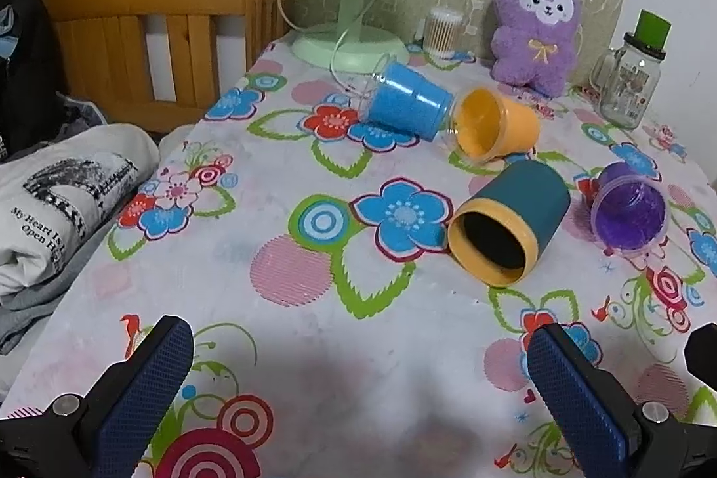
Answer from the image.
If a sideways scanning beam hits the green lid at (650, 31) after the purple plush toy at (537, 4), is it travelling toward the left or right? right
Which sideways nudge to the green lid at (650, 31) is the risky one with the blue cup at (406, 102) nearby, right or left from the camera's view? left
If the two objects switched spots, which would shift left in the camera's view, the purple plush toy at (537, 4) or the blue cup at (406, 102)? the purple plush toy
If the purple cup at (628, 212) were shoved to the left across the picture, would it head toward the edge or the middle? the middle
